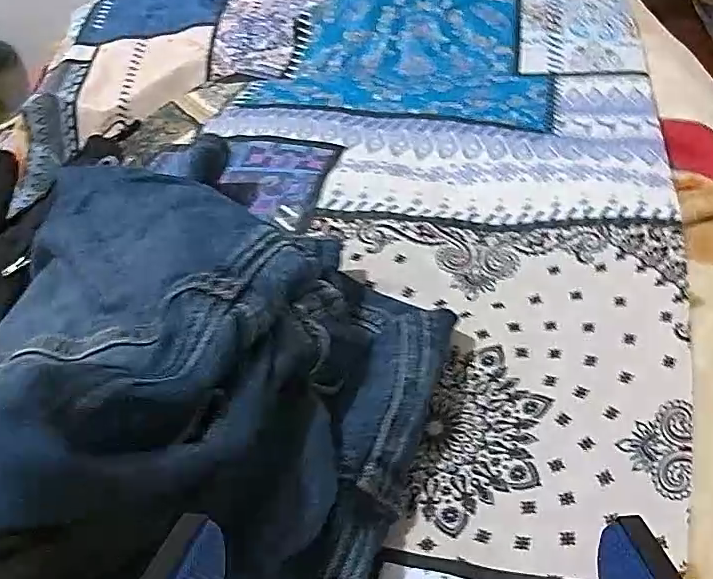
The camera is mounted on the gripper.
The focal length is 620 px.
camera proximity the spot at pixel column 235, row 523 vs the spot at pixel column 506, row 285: The spot at pixel column 235, row 523.
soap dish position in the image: Soap dish not visible.
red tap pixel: Not in view.
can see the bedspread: Yes.
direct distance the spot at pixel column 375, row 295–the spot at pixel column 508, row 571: 16.3 cm.
